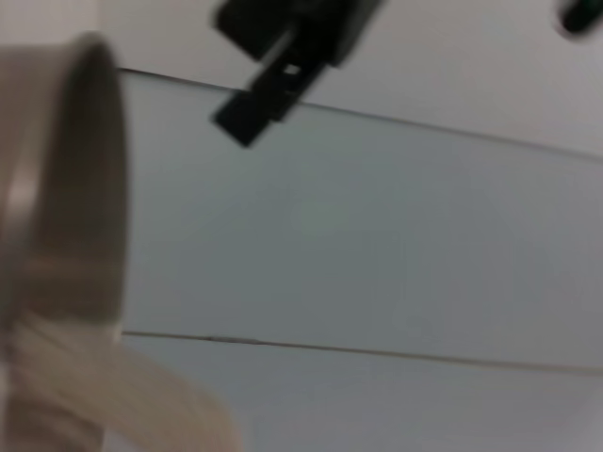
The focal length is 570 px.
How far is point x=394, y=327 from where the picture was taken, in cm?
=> 59.6
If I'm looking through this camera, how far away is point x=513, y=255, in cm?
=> 69.9
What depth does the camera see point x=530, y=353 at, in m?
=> 0.636
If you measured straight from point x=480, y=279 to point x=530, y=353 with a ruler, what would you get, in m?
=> 0.096
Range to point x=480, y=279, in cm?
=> 66.5
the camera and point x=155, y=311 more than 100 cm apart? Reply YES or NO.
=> NO
